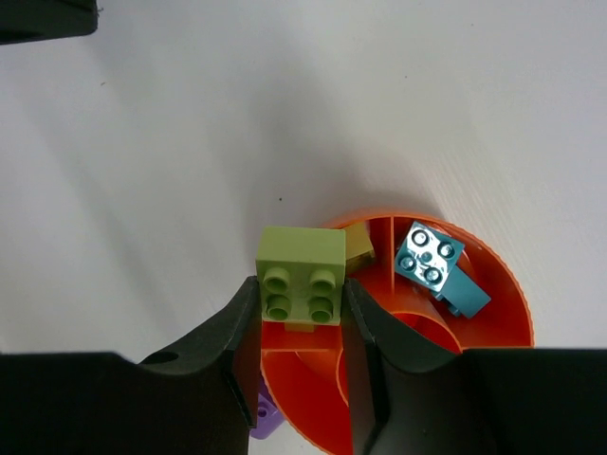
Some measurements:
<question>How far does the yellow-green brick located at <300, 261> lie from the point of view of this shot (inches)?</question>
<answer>5.1</answer>
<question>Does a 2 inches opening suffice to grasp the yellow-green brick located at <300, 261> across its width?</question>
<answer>Yes.</answer>
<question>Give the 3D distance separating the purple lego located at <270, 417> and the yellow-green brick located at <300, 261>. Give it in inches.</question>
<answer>7.6</answer>
